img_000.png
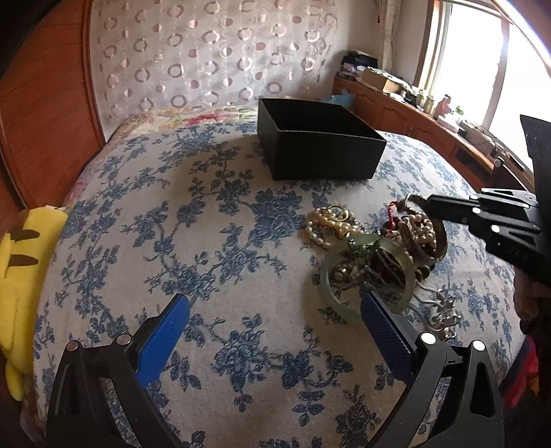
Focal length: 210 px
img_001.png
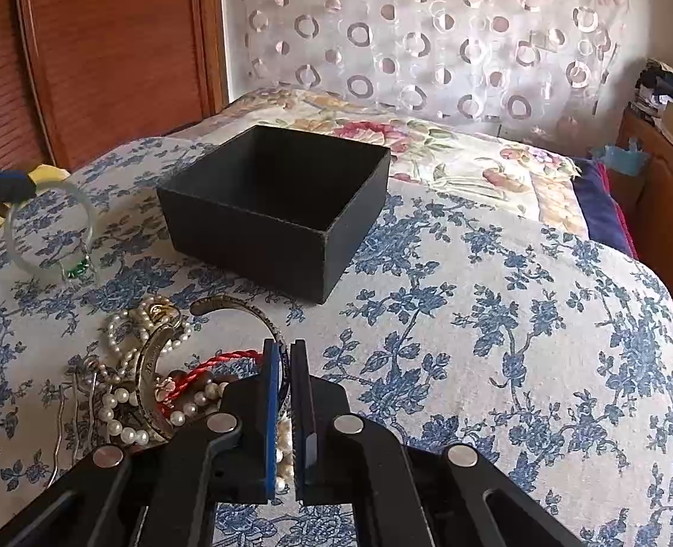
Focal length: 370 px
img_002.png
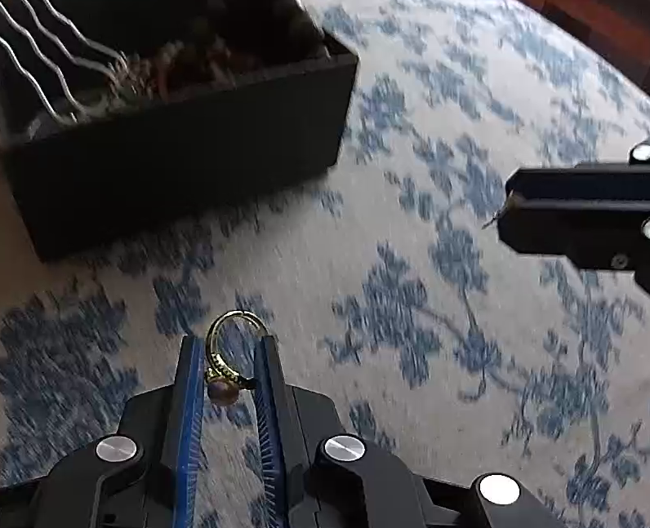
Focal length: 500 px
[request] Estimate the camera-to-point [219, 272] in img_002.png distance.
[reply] Depth: 174 mm.
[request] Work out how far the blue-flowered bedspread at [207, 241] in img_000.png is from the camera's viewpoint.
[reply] 161 mm from the camera.
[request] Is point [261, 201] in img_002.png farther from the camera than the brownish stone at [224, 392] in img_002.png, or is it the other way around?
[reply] Point [261, 201] in img_002.png sits farther back.
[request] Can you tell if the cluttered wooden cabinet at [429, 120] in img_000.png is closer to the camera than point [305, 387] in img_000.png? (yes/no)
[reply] no
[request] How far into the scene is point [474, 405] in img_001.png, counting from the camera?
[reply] About 180 mm from the camera.
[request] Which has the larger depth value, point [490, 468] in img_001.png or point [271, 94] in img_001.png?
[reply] Point [271, 94] in img_001.png is deeper.
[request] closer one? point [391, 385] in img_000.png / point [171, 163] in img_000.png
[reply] Point [391, 385] in img_000.png is in front.
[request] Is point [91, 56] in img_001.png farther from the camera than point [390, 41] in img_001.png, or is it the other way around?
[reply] Point [390, 41] in img_001.png is further.
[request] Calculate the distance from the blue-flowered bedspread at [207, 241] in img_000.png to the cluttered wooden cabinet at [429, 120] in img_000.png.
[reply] Looks like 1564 mm.
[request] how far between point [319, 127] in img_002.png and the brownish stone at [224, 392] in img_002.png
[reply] Looks like 106 mm.
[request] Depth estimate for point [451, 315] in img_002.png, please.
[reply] About 179 mm.
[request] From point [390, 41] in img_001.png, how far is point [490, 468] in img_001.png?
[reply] They're about 2134 mm apart.
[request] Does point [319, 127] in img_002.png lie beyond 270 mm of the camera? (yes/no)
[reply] no
